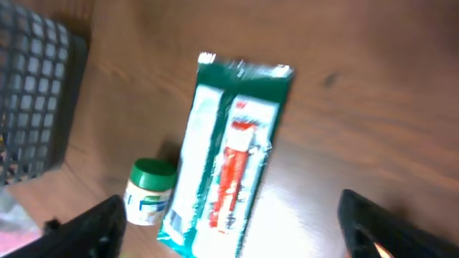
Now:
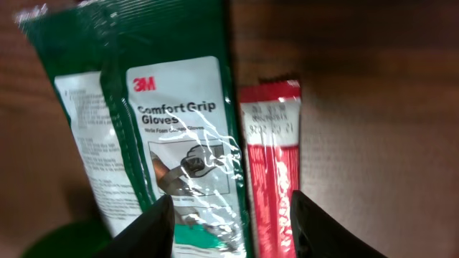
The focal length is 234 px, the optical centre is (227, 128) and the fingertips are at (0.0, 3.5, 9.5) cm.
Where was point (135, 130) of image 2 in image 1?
[224, 123]
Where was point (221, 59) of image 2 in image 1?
[278, 107]
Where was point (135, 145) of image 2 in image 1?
[221, 130]
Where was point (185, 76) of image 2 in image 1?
[259, 109]
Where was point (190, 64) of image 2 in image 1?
[264, 104]
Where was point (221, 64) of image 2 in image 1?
[277, 109]
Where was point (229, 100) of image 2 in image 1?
[273, 126]
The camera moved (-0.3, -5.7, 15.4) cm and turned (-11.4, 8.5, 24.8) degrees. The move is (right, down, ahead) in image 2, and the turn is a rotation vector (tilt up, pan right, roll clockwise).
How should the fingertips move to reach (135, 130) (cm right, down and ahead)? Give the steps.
In image 1: (224, 123)
Lens distortion: small
Without the rotation = (224, 123) rotated by (11.4, -8.5, -24.8) degrees = (177, 86)
Disparity in y = 86 - 130 = -44 px
Pixels from centre = 86 - 128 = -42 px
Depth = (focal length * move down - pixels from centre * move ahead) / disparity = (234 * (-5.7) - (-42) * 15.4) / (-44) = (-1333.8 - (-646.8)) / (-44) = -687 / (-44) = 15.6 cm
Right of the camera = (x - centre x) * depth / focal length = (135 - 227) * 15.6 / 234 = -6.1 cm
Down from the camera = (y - centre y) * depth / focal length = (130 - 128) * 15.6 / 234 = 0.1 cm
From the fingertips = (right, down, depth) - fingertips = (-6.1, 0.1, 15.6) - (0.0, 3.5, 9.5) = (-6.1, -3.4, 6.1) cm
Between the fingers? no
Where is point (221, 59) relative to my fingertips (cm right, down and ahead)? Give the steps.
In image 1: (278, 107)
Lens distortion: small, but there's too little parallax to triangulate reliably
Estimated depth ~ 12.3 cm
Right of the camera = (x - centre x) * depth / focal length = (221 - 227) * 12.3 / 234 = -0.3 cm
Down from the camera = (y - centre y) * depth / focal length = (59 - 128) * 12.3 / 234 = -3.6 cm
From the fingertips = (right, down, depth) - fingertips = (-0.3, -3.6, 12.3) - (0.0, 3.5, 9.5) = (-0.3, -7.1, 2.8) cm
Between the fingers? no
